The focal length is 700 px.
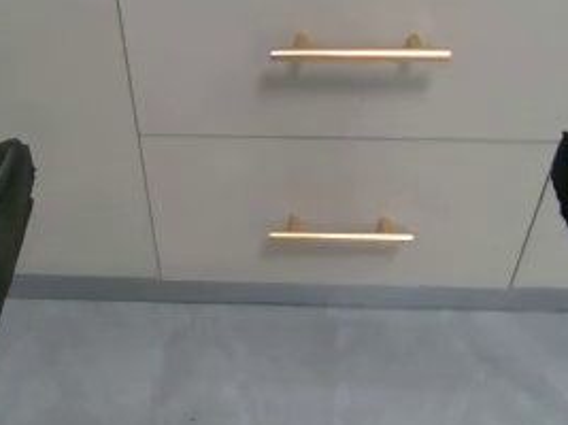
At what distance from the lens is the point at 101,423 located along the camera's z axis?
77.5 centimetres

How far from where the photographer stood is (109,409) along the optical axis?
2.582ft

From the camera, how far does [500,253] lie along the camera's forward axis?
82.5 cm

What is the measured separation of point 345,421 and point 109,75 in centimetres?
45.8

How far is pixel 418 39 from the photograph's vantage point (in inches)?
23.96

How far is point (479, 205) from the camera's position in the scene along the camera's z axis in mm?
763

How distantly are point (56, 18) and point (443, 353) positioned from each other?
577mm

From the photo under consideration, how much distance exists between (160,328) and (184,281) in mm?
64

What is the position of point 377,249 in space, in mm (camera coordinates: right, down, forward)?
(108, 43, 820)

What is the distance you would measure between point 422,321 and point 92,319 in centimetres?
41.1

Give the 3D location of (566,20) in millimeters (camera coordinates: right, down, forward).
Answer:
(242, -165, 596)

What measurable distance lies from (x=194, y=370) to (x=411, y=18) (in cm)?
47.4

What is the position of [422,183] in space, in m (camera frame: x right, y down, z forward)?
(0.145, -0.031, 0.739)

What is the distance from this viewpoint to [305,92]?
0.646m

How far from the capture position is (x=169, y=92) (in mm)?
639

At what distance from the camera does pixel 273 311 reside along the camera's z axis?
2.881ft

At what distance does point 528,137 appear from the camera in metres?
0.693

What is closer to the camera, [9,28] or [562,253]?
[9,28]

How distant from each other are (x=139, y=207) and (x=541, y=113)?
1.386 ft

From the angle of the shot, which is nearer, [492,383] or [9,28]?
[9,28]
